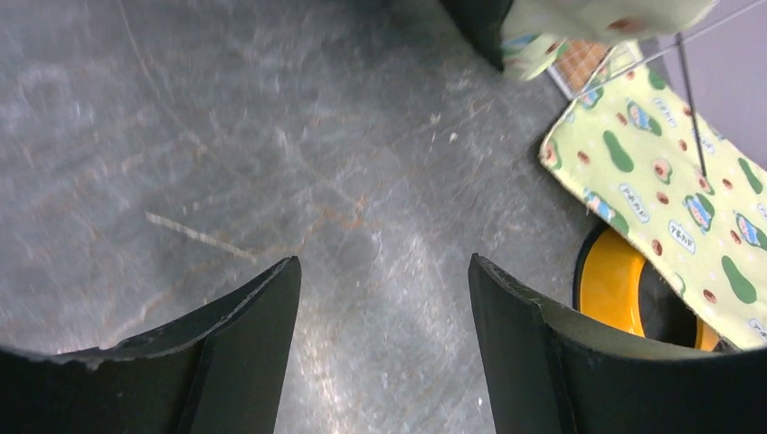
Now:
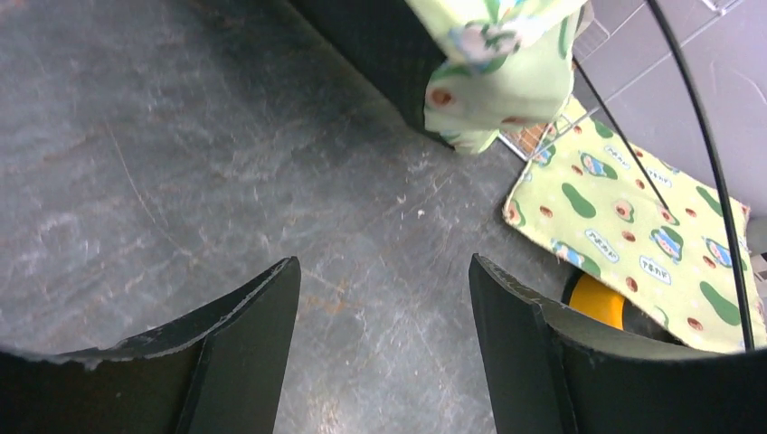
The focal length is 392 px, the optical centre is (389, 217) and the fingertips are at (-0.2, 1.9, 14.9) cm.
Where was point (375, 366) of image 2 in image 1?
[386, 291]
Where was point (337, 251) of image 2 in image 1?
[361, 164]
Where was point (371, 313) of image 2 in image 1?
[388, 235]
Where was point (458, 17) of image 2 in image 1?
out of view
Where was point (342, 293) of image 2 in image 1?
[360, 210]
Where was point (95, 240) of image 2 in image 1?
[88, 105]
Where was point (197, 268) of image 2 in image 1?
[205, 158]
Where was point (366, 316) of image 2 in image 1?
[383, 238]
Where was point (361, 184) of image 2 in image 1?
[394, 94]
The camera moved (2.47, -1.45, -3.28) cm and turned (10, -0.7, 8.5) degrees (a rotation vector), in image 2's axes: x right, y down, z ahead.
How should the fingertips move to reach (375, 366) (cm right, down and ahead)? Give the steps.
Same point in image 1: (386, 291)
Lens distortion: small
Without the rotation = (386, 291) rotated by (-10, 0.7, -8.5) degrees = (408, 364)
Parallax in x = 408 - 375 = 33 px
Pixels from centre = 408 - 389 = 19 px
Depth = (focal length · move right - pixels from centre · move ahead) / parallax = (392 · 2.47 - 19 · (-3.28)) / 33 = (968.24 - (-62.32)) / 33 = 1030.56 / 33 = 31.2 cm
Right of the camera = (x - centre x) · depth / focal length = (375 - 389) · 31.2 / 392 = -1.1 cm
Down from the camera = (y - centre y) · depth / focal length = (366 - 217) · 31.2 / 392 = 11.9 cm
From the fingertips = (right, down, depth) - fingertips = (-1.1, 11.9, 31.2) - (-0.2, 1.9, 14.9) = (-0.9, 10.0, 16.3) cm
Between the fingers? no
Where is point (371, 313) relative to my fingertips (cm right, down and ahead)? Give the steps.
Same point in image 1: (388, 235)
Lens distortion: small
Without the rotation = (388, 235) rotated by (-10, 0.7, -8.5) degrees = (401, 304)
Parallax in x = 401 - 371 = 30 px
Pixels from centre = 401 - 389 = 12 px
Depth = (focal length · move right - pixels from centre · move ahead) / parallax = (392 · 2.47 - 12 · (-3.28)) / 30 = (968.24 - (-39.36)) / 30 = 1007.6 / 30 = 33.6 cm
Right of the camera = (x - centre x) · depth / focal length = (371 - 389) · 33.6 / 392 = -1.5 cm
Down from the camera = (y - centre y) · depth / focal length = (313 - 217) · 33.6 / 392 = 8.2 cm
From the fingertips = (right, down, depth) - fingertips = (-1.5, 8.2, 33.6) - (-0.2, 1.9, 14.9) = (-1.3, 6.3, 18.7) cm
Between the fingers? no
